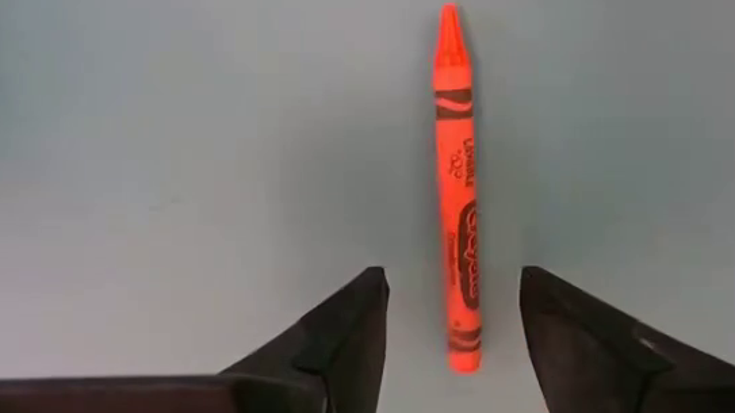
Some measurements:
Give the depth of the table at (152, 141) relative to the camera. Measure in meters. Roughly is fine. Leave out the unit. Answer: 0.11
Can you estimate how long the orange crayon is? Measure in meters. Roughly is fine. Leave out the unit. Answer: 0.09
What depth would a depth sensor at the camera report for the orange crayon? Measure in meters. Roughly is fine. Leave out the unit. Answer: 0.10
